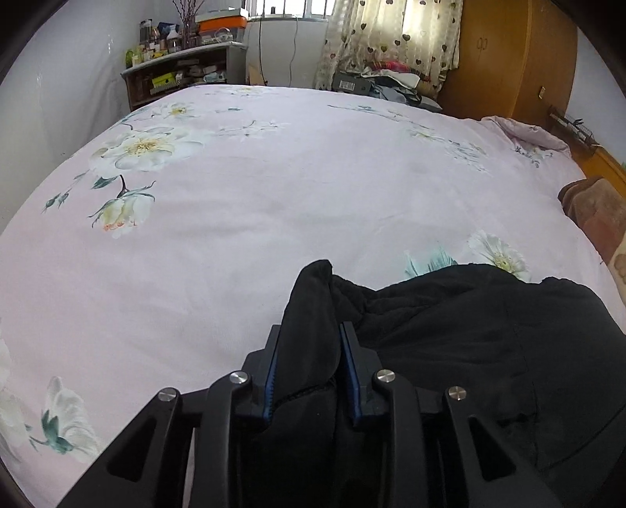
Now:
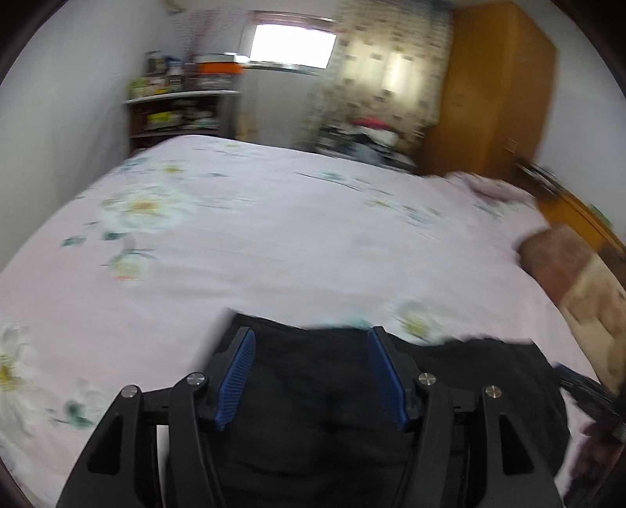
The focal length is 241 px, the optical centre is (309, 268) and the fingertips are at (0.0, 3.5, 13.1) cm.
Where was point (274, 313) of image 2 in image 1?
[333, 251]
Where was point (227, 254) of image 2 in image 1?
[256, 180]
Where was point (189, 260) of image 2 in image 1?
[204, 191]
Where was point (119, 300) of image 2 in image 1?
[108, 256]
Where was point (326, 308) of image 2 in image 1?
[401, 241]
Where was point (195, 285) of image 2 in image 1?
[212, 220]
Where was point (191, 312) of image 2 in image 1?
[209, 257]
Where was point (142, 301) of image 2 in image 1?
[139, 252]
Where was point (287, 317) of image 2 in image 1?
[353, 255]
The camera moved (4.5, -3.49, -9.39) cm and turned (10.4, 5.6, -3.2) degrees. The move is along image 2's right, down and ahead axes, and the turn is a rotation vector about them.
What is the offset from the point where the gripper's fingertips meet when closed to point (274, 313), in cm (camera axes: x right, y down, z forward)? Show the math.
Same point in image 1: (333, 251)
Lens distortion: small
With the camera's turn undone = (333, 251) rotated by (-10.4, -5.6, 3.2) degrees = (309, 296)
Disparity in x = 309 - 274 = 35 px
Pixels from centre = 309 - 309 = 0 px
Depth = (focal length × move right - pixels from centre × move ahead) / disparity = (241 × 4.5 - 0 × (-9.39)) / 35 = (1084.5 - 0) / 35 = 1084.5 / 35 = 31.0 cm
Right of the camera ≈ -4.6 cm
Down from the camera ≈ 6.0 cm
From the fingertips = (right, down, depth) - fingertips = (-4.6, 6.0, 31.0) - (0.0, 3.5, 13.1) = (-4.6, 2.5, 17.9) cm
Between the fingers? no
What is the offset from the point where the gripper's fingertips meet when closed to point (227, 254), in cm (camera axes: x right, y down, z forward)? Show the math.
Same point in image 1: (256, 180)
Lens distortion: too large to triangulate
Estimated depth ≈ 35.3 cm
Right of the camera ≈ -12.5 cm
Down from the camera ≈ -2.0 cm
From the fingertips = (right, down, depth) - fingertips = (-12.5, -2.0, 35.3) - (0.0, 3.5, 13.1) = (-12.5, -5.5, 22.2) cm
Between the fingers? no
